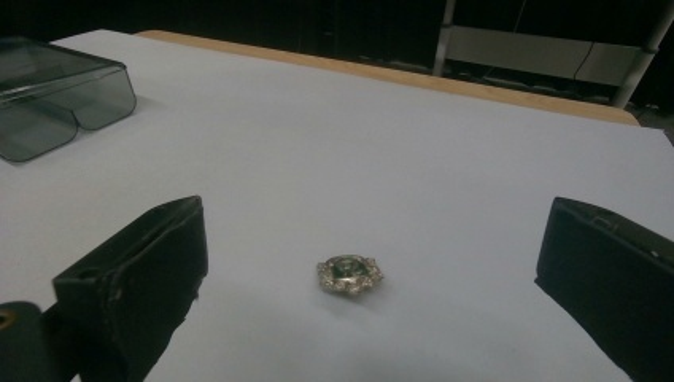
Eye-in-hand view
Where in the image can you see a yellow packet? No yellow packet in view, so I can't say.
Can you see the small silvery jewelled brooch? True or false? True
